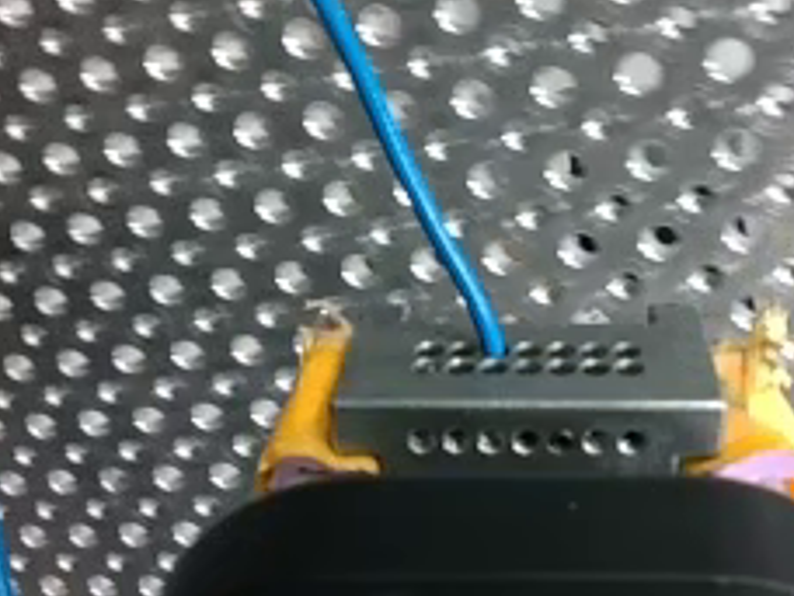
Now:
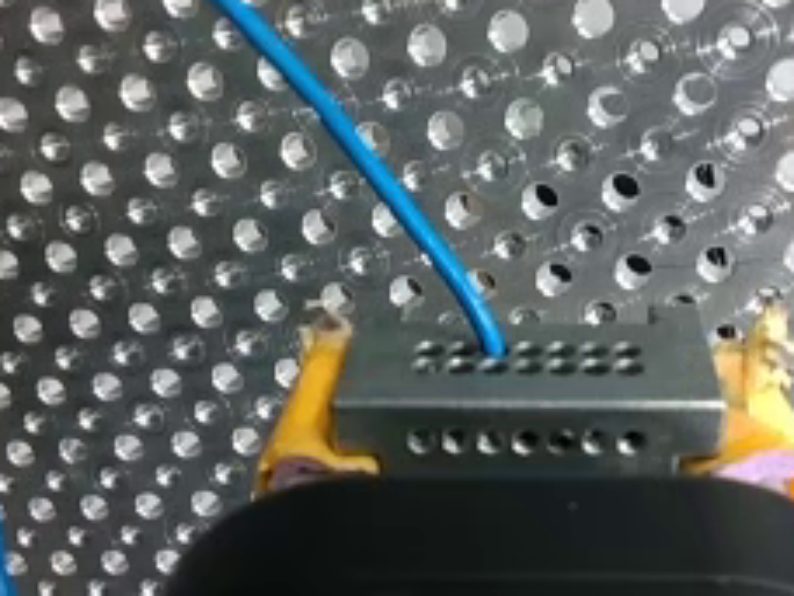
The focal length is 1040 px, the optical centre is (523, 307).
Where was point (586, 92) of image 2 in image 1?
[616, 58]
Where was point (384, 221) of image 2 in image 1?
[404, 193]
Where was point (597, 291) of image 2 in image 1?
[624, 261]
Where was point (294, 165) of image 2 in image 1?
[319, 134]
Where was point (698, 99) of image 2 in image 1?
[732, 65]
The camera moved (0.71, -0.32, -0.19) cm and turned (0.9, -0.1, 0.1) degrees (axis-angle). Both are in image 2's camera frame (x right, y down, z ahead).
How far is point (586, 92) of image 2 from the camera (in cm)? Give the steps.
In image 1: (616, 58)
Lens distortion: small
With the camera's turn undone = (616, 58) rotated by (-0.9, 0.1, -0.1) degrees = (617, 75)
Parallax in x = 617 - 586 = 31 px
Pixels from centre = 617 - 523 = 94 px
Depth = (focal length × move right - pixels from centre × move ahead) / parallax = (1040 × 0.71 - 94 × (-0.19)) / 31 = (738.4 - (-17.86)) / 31 = 756.26 / 31 = 24.4 cm
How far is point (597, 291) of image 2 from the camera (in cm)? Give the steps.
In image 1: (624, 261)
Lens distortion: small
With the camera's turn undone = (624, 261) rotated by (-0.9, 0.1, -0.1) degrees = (626, 277)
Parallax in x = 626 - 597 = 29 px
Pixels from centre = 626 - 523 = 103 px
Depth = (focal length × move right - pixels from centre × move ahead) / parallax = (1040 × 0.71 - 103 × (-0.19)) / 29 = (738.4 - (-19.57)) / 29 = 757.97 / 29 = 26.1 cm
